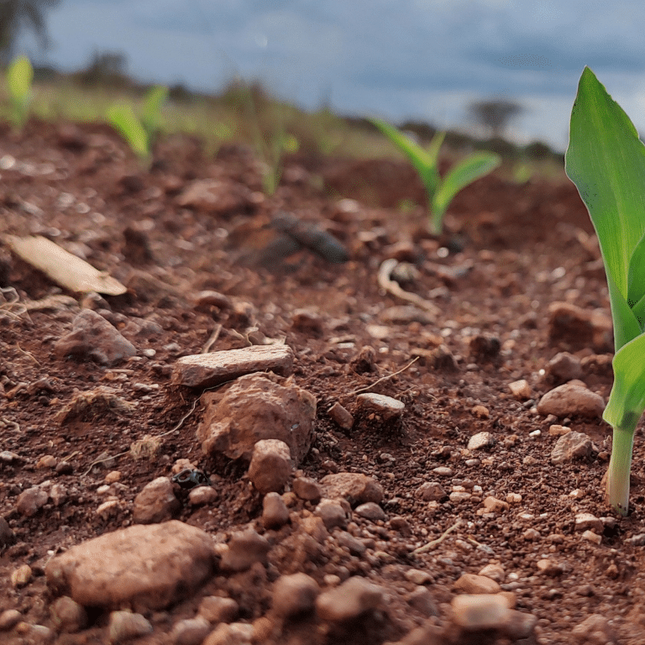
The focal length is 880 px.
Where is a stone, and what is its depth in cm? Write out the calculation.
Location: (134, 566)
Edge pixels: (48, 579), (214, 554)
Span in pixels = sqrt((214 - 48)^2 + (579 - 554)^2) = 168 px
True span ≈ 3.4 cm
Depth = focal length * true span / span in pixels = 880 * 3.4 / 168 = 17.8 cm
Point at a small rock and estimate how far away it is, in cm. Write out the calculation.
Location: (233, 365)
Edge pixels: (171, 374), (294, 354)
Span in pixels = sqrt((294 - 171)^2 + (374 - 354)^2) = 125 px
True span ≈ 3.4 cm
Depth = focal length * true span / span in pixels = 880 * 3.4 / 125 = 23.9 cm
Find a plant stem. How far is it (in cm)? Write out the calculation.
Location: (620, 467)
Edge pixels: (618, 513), (625, 425)
Span in pixels = sqrt((625 - 618)^2 + (513 - 425)^2) = 88 px
True span ≈ 2.2 cm
Depth = focal length * true span / span in pixels = 880 * 2.2 / 88 = 22.0 cm
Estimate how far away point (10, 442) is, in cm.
22.4
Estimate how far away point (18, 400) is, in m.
0.24
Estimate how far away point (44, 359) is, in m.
0.26
